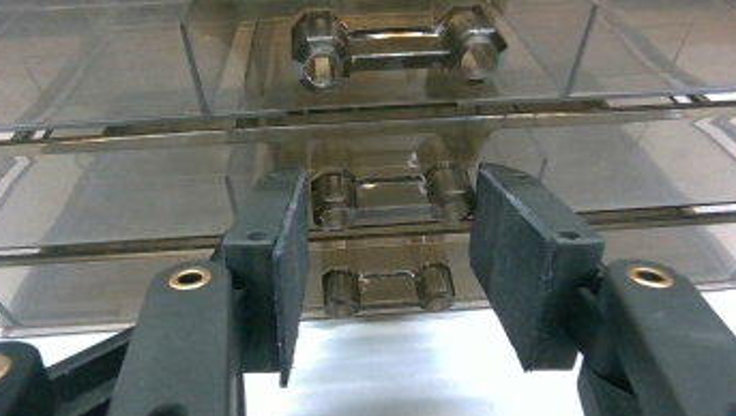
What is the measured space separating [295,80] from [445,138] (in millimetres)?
30

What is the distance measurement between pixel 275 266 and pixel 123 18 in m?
0.045

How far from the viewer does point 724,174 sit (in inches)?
4.48

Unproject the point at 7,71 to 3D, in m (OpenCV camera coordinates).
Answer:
(-0.059, -0.022, 0.075)

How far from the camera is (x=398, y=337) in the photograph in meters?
0.137

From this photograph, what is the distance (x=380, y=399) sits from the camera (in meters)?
0.123

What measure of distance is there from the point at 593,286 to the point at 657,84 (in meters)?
0.046

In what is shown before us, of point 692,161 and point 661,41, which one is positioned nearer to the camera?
point 661,41

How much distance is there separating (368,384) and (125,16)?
0.102 meters

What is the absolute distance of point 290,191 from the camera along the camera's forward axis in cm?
8.5

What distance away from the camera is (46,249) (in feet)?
0.358

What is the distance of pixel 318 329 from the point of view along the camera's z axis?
139mm

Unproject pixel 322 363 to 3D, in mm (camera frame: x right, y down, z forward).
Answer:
(-13, 44, 131)

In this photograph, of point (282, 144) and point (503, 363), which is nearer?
point (282, 144)

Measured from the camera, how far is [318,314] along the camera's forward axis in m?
0.135

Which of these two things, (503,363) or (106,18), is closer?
(106,18)

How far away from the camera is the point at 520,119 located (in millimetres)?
89

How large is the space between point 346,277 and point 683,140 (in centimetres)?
8.2

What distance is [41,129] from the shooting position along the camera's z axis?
0.298 ft

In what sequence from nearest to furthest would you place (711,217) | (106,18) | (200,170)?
(106,18) < (200,170) < (711,217)

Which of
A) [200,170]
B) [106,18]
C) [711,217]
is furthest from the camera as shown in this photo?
[711,217]

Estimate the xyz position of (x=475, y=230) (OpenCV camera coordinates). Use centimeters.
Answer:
(2.3, 0.5, 10.0)

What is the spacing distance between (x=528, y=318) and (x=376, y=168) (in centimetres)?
4.0
